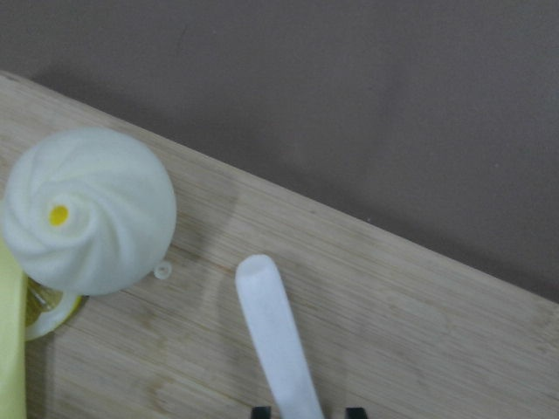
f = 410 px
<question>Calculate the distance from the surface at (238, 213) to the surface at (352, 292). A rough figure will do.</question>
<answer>2 inches</answer>
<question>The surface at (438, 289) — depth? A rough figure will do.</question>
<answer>6 inches</answer>
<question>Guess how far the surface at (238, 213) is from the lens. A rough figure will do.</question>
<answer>6 inches</answer>
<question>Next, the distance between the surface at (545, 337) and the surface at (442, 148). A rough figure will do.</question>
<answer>3 inches</answer>
